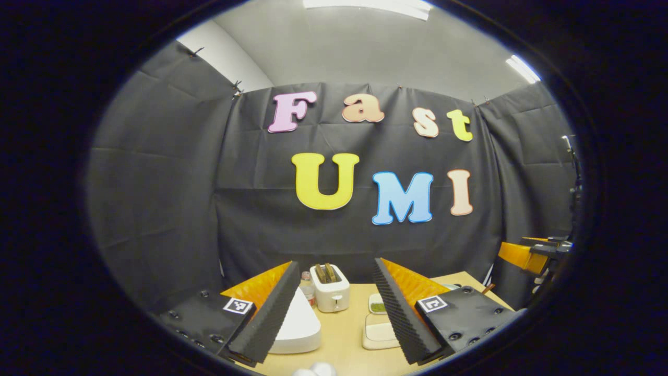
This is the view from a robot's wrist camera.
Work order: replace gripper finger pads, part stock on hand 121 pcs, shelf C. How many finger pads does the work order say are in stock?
The work order lists 121 pcs in stock.
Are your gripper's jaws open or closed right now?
Open
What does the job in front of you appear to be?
Handling bread at a toaster
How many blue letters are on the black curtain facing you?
There is one blue letter.
How far off is the spot at (250, 285) from whoever took this picture? No need to be exact.
about 4 inches
